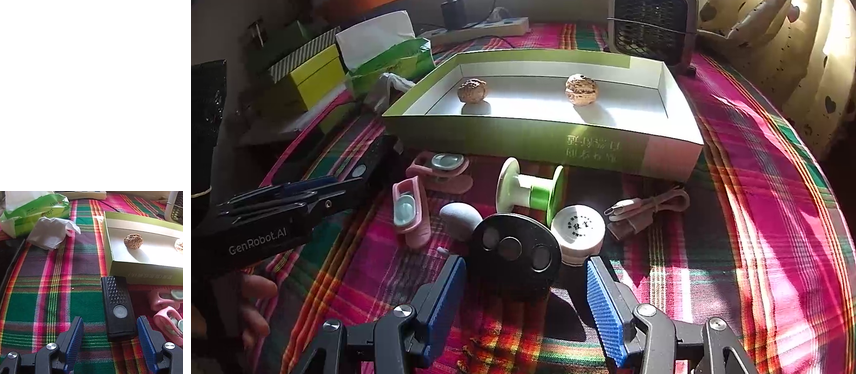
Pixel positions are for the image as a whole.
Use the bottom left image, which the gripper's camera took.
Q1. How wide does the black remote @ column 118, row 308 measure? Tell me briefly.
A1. That'd be about 1.0 inches.

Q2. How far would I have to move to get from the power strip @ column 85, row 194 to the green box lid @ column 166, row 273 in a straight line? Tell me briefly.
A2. About 14.5 inches, straight-line.

